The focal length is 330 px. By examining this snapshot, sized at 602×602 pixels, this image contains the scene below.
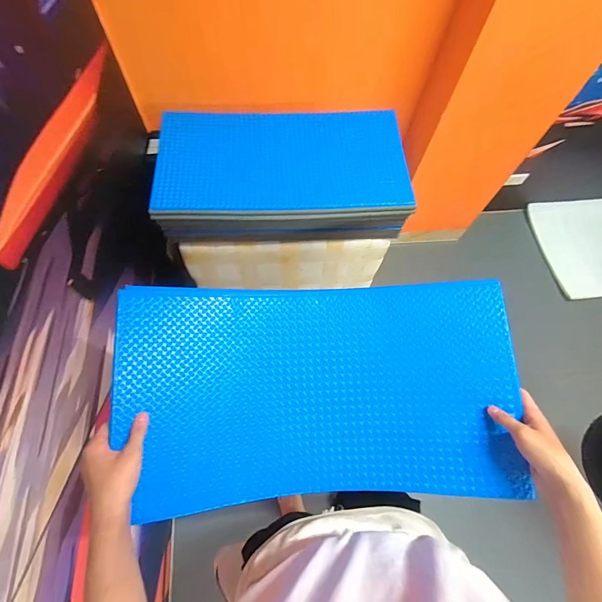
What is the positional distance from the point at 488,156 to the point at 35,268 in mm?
1619

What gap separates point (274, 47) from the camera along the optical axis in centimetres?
116.2

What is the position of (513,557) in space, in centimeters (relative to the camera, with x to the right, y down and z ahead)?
(38.3, 46.2, 60.3)

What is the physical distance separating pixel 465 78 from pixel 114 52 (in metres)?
1.246

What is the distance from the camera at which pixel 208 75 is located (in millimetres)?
1166

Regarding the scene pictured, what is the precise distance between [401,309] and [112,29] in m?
1.179

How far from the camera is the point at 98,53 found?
2.910 ft

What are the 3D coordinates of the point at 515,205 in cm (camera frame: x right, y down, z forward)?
(116.1, -51.4, 180.6)

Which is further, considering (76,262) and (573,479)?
(76,262)

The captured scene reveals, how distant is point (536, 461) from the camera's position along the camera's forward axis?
426 mm

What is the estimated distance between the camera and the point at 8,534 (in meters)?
0.509

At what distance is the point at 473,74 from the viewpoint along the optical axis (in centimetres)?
126.8

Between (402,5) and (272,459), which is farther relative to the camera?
(402,5)

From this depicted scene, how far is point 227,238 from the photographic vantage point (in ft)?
2.885

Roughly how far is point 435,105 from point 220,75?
76.0 centimetres

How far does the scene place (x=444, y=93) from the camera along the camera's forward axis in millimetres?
1108

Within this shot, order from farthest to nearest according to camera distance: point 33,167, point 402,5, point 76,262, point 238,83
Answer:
point 238,83, point 402,5, point 76,262, point 33,167

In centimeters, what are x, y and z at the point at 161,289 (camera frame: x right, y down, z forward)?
(-22.4, -1.9, 53.8)

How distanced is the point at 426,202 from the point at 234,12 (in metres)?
1.171

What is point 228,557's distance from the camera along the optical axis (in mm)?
753

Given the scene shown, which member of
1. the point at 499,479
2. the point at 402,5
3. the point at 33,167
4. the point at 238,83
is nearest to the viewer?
the point at 499,479

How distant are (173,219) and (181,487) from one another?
55.1 centimetres

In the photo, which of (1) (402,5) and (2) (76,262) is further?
(1) (402,5)
